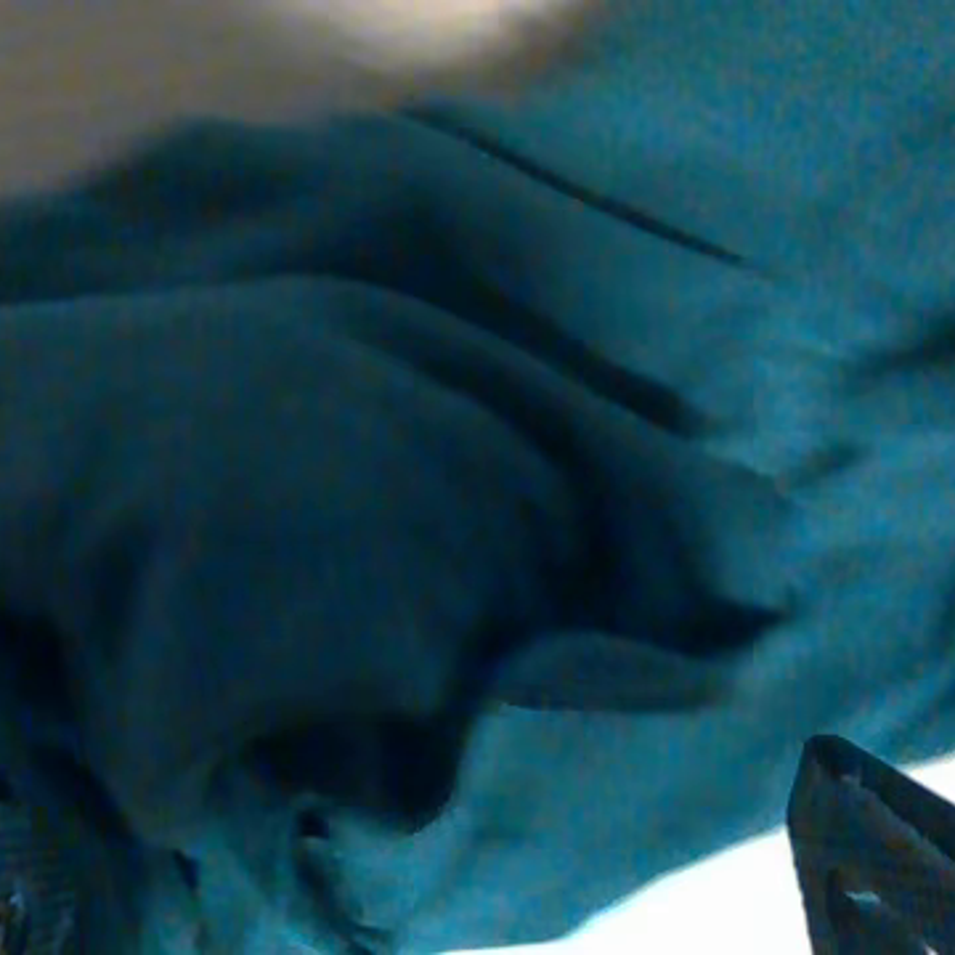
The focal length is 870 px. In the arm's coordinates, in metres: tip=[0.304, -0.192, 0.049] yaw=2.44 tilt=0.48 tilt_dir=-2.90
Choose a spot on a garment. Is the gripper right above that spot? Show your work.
Garment: at (351, 489)
Spot straight below the gripper: (337, 680)
Gap right in the image ≈ 0.003 m
Gap up in the image ≈ 0.029 m
Image right, in the arm's axes = (cos(yaw), sin(yaw)) = (cos(2.44), sin(2.44)) = (-0.764, 0.645)
Image up, in the arm's axes = (-sin(yaw), cos(yaw)) = (-0.645, -0.764)
Move = gap right * image right + gap up * image up = 0.003 * (-0.764, 0.645) + 0.029 * (-0.645, -0.764) = (-0.021, -0.020) m
Goal = tip + move = (0.304, -0.192) + (-0.021, -0.020) = (0.283, -0.212) m
Distance to move = sqrt((-0.021)^2 + (-0.020)^2) = 0.029 m
Lined up (within 0.02 m)? 0.029 >= 0.02, so no
